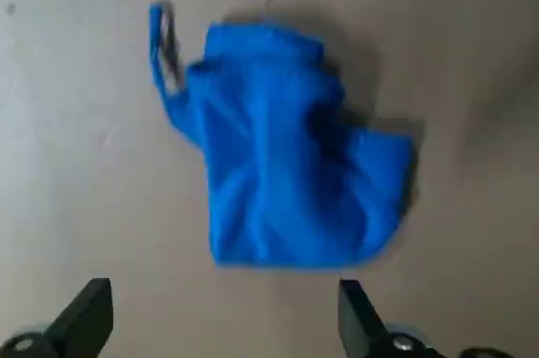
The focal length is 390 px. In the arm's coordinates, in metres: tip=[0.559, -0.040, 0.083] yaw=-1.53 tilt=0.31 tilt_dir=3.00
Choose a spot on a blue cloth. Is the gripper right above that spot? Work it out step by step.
Blue cloth: at (305, 187)
Going straight down, the gripper lands at: (239, 203)
Gap right in the picture: about 0.034 m
Gap up in the picture: about 0.022 m
Picture right, in the arm's axes = (cos(yaw), sin(yaw)) = (cos(-1.53), sin(-1.53)) = (0.041, -0.999)
Picture up, in the arm's axes = (-sin(yaw), cos(yaw)) = (0.999, 0.041)
Move = gap right * picture right + gap up * picture up = 0.034 * (0.041, -0.999) + 0.022 * (0.999, 0.041) = (0.023, -0.033) m
New position = tip + move = (0.559, -0.040) + (0.023, -0.033) = (0.582, -0.073) m
Distance to move = sqrt(0.023^2 + (-0.033)^2) = 0.040 m
Lined up (within 0.02 m)? 0.040 >= 0.02, so no
